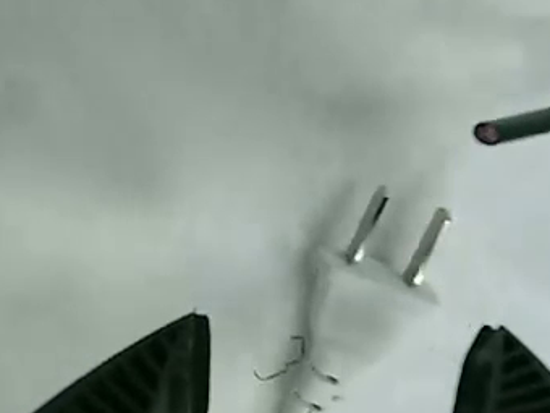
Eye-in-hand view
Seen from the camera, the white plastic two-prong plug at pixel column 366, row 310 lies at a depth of 148 mm.
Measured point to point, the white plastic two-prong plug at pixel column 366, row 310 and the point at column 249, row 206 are 32 mm apart.
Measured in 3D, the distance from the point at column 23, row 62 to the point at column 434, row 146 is 80 mm.
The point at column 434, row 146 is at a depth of 145 mm.
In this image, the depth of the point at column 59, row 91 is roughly 139 mm.
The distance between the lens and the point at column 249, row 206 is 146 mm.
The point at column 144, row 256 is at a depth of 147 mm.
